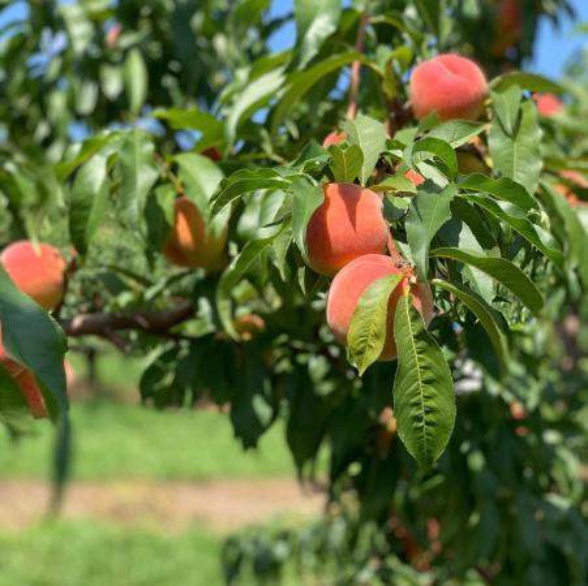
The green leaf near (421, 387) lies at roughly 97 centimeters from the camera.
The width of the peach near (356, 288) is 7 centimeters.
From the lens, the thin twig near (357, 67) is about 138 centimeters away.
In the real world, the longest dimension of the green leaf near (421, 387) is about 11 centimeters.
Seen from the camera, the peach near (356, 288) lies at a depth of 99 centimeters.
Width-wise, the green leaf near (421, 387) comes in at 4 centimeters.
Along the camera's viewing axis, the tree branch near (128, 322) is 144 centimeters out.
